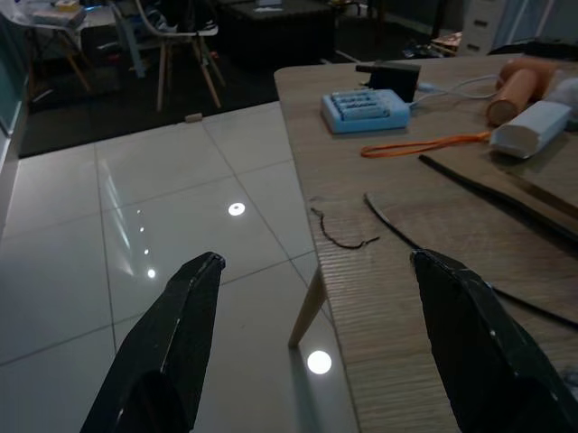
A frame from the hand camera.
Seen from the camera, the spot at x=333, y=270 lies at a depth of two hundred forty-one millimetres.
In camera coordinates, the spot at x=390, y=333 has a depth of two hundred two millimetres.
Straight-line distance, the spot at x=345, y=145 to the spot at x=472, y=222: one hundred forty-eight millimetres.
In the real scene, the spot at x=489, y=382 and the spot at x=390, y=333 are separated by one hundred thirty-six millimetres, point to point.
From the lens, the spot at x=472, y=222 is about two hundred seventy-two millimetres away.
